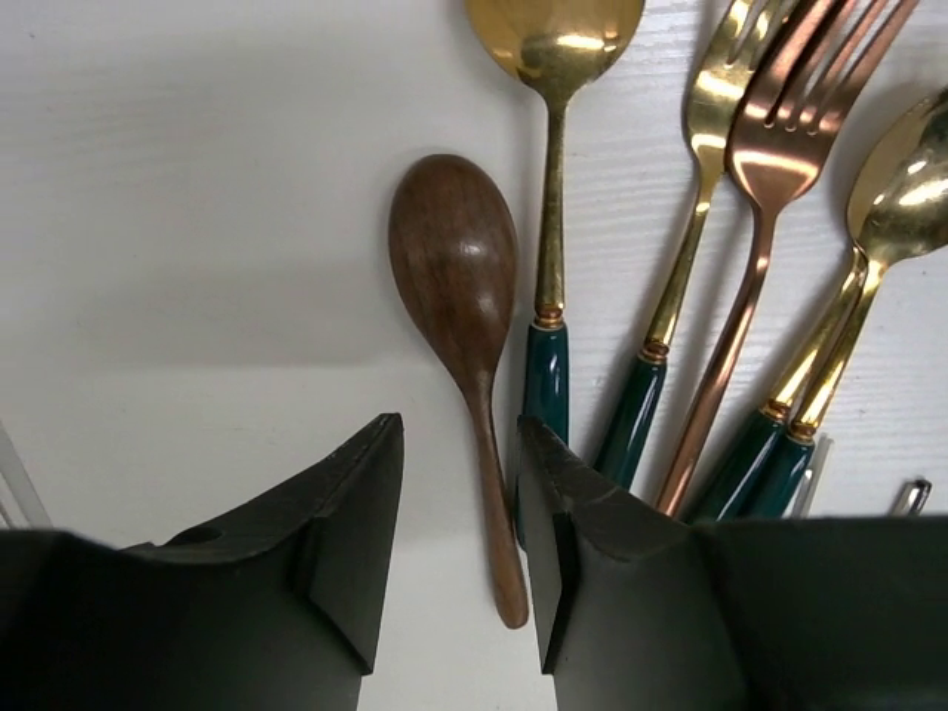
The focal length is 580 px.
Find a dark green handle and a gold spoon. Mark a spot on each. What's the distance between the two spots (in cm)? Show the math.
Dark green handle: pixel (619, 452), depth: about 17.6 cm
Gold spoon: pixel (554, 45), depth: about 12.6 cm
Gap in the image plane: about 10.0 cm
Depth gap = 17.6 - 12.6 = 5.0 cm
Distance = sqrt(gap in the image plane^2 + depth gap^2) = sqrt(10.0^2 + 5.0^2) = 11.2 cm
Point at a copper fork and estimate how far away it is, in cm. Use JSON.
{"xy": [808, 85], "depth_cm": 13.5}
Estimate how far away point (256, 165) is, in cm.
14.1
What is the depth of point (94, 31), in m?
0.127
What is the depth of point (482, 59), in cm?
13.3
